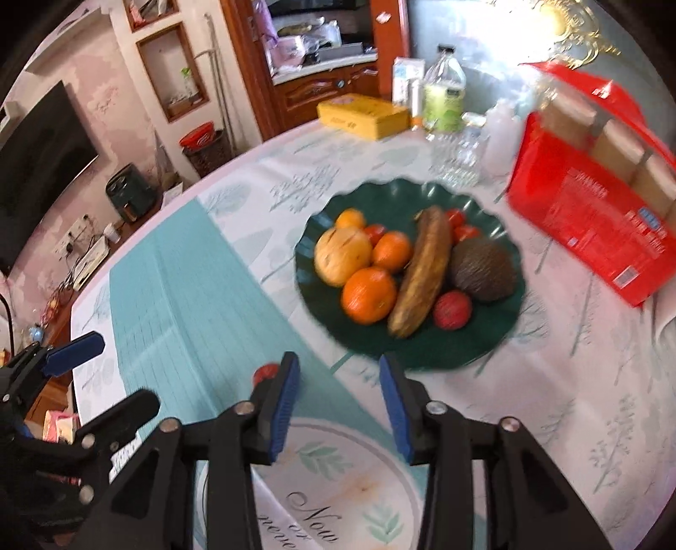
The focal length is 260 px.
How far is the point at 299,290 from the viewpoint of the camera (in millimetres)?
234

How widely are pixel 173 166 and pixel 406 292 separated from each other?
166.5cm

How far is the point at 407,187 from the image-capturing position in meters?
0.304

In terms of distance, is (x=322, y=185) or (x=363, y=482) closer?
(x=363, y=482)

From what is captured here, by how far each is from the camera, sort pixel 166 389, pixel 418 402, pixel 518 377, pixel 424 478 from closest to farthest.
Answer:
pixel 418 402 → pixel 424 478 → pixel 518 377 → pixel 166 389

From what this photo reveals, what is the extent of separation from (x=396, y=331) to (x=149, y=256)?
1.290 ft

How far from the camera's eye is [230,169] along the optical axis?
0.438 meters

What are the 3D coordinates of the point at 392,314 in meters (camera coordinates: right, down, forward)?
(0.044, 0.020, 0.211)

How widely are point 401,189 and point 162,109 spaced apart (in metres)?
1.517

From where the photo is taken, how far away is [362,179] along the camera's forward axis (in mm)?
356

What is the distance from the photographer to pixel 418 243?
22.1cm

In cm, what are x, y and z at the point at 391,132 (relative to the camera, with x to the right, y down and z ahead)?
(10.0, -30.6, 42.5)

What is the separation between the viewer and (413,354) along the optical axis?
202 millimetres

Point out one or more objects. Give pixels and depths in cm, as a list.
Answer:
- brown banana (423, 271): 20.4 cm
- green plate (499, 339): 18.8 cm

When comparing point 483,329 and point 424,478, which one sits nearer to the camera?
point 424,478

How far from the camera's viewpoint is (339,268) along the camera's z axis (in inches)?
8.82

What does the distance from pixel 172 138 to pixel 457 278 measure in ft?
5.392

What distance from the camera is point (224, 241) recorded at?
1.060 ft
